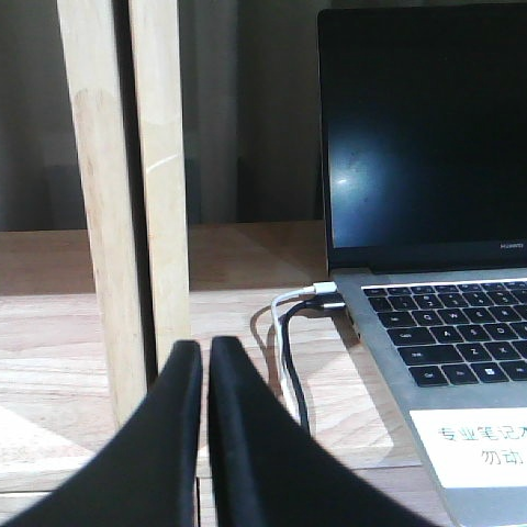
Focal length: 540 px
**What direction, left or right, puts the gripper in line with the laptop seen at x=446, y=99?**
right

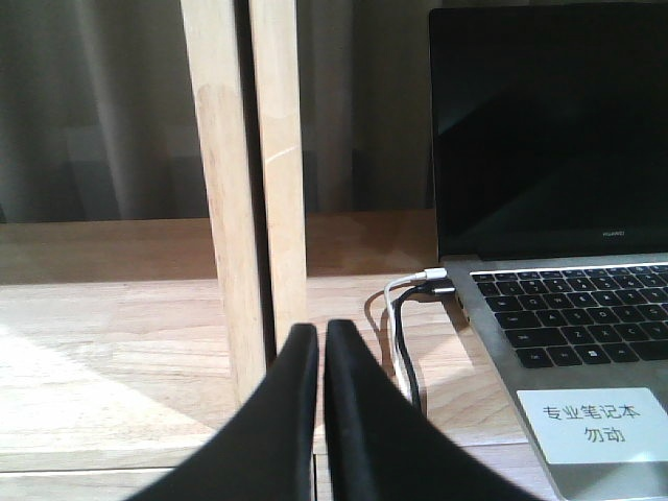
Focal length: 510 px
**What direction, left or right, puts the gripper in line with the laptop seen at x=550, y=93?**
right

